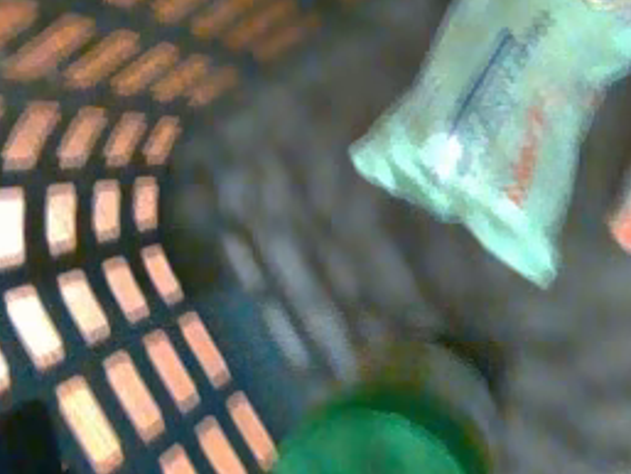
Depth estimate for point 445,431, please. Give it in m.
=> 0.23 metres
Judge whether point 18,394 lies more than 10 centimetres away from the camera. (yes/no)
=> yes
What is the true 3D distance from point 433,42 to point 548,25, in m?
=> 0.06 metres
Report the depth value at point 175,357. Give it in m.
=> 0.29 metres
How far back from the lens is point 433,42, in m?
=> 0.29 metres
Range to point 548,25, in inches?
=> 9 inches
